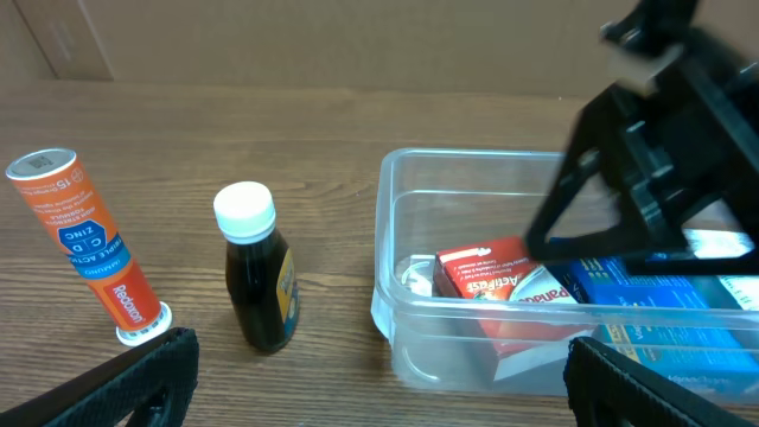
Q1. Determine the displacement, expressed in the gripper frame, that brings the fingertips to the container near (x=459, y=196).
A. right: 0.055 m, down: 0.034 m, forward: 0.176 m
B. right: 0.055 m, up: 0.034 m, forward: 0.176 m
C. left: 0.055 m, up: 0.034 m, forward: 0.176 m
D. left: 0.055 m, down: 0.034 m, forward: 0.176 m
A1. A

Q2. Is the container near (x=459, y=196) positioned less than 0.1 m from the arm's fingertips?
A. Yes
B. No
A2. B

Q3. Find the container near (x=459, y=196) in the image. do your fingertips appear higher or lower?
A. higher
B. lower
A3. B

